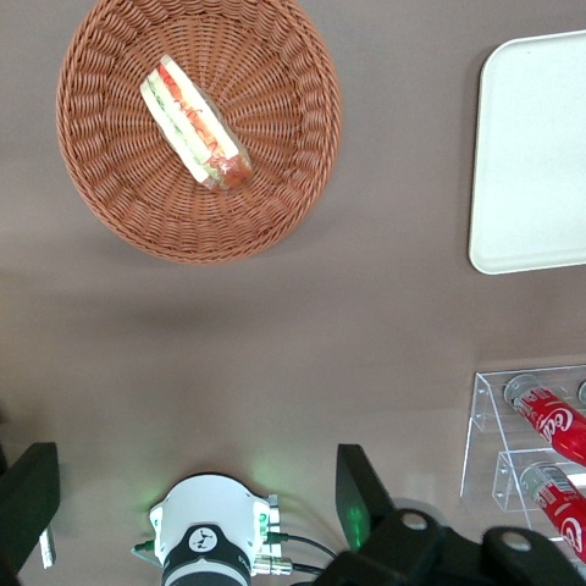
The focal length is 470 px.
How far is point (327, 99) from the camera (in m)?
0.47
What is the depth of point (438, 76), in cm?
51.9
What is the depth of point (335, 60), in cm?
51.2
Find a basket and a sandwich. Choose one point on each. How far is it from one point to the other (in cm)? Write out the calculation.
Basket: pixel (253, 54), depth ≈ 49.6 cm
Sandwich: pixel (186, 115), depth ≈ 44.8 cm
Offset in the image plane ≈ 10.6 cm
Depth offset = 49.6 − 44.8 = 4.8 cm
Straight-line distance = √(offset in the image plane² + depth offset²) = √(10.6² + 4.8²) = 11.6 cm
